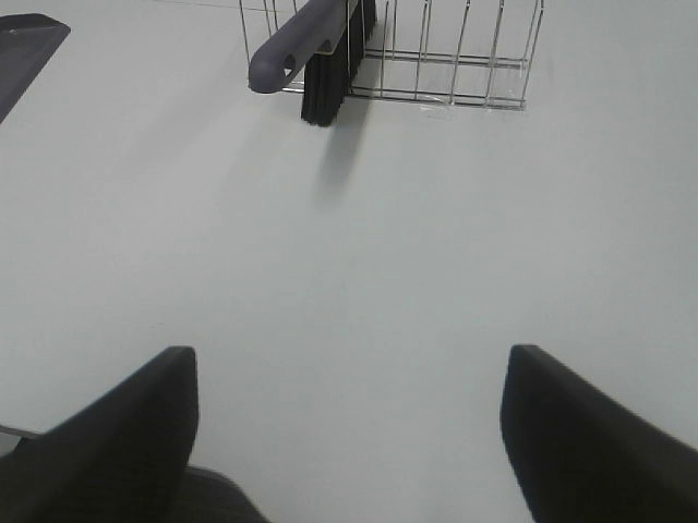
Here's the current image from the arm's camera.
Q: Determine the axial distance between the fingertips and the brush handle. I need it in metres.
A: 0.380
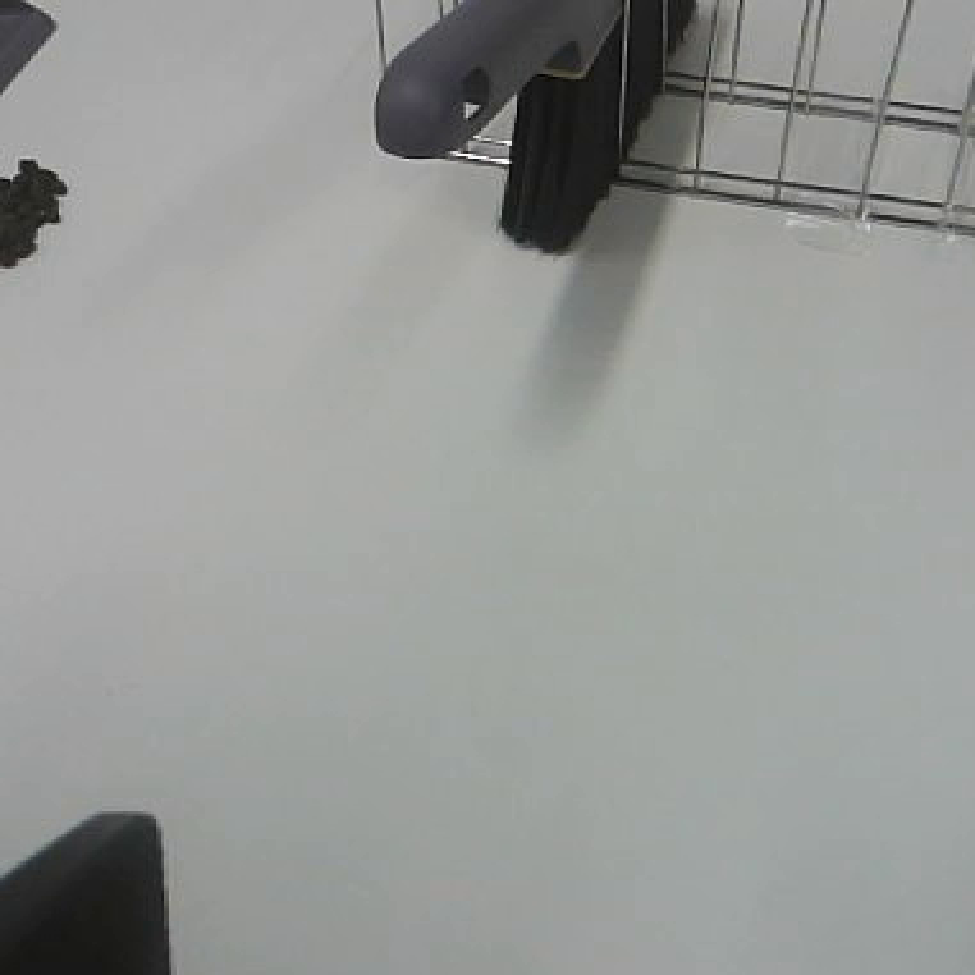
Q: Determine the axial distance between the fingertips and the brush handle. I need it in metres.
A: 0.322
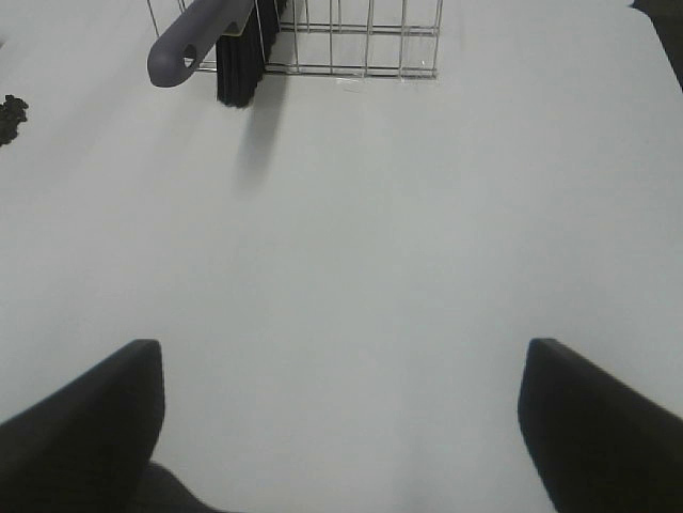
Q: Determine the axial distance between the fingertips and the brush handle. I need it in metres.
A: 0.318
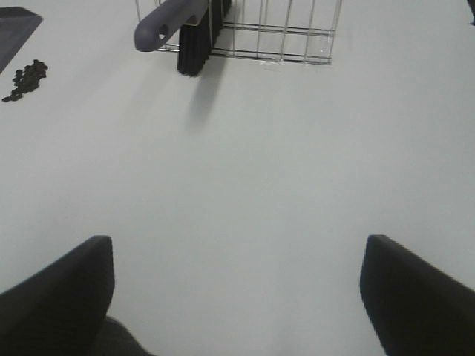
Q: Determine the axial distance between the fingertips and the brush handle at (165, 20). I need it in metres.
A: 0.325
